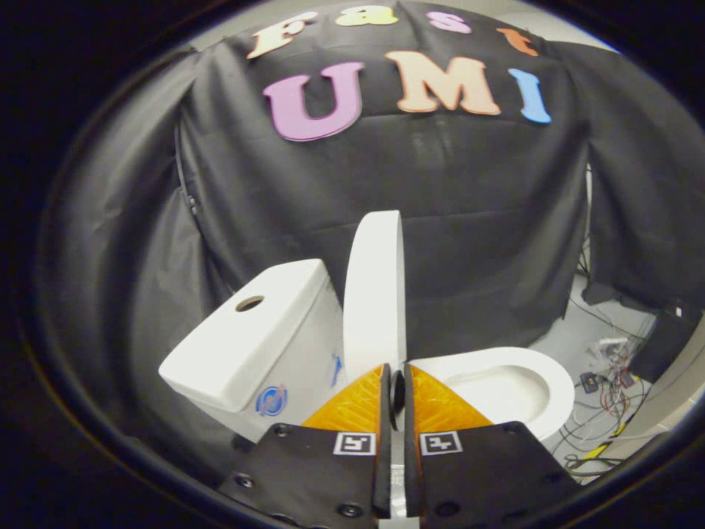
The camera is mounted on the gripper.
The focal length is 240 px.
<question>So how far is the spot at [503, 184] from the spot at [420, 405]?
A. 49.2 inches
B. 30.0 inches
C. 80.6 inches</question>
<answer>B</answer>
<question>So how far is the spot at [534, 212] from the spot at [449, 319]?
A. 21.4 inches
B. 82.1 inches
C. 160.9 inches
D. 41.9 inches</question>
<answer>A</answer>
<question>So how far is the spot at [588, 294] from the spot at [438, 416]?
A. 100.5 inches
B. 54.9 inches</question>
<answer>B</answer>
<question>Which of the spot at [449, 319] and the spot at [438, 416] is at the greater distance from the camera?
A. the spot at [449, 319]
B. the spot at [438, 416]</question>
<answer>A</answer>
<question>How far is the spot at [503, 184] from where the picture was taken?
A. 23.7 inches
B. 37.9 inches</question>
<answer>A</answer>
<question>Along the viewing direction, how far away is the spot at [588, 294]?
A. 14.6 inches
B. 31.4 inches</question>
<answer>B</answer>
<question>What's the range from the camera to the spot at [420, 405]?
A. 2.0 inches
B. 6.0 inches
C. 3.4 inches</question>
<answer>C</answer>
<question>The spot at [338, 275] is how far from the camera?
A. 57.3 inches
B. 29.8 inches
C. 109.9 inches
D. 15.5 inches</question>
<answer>B</answer>
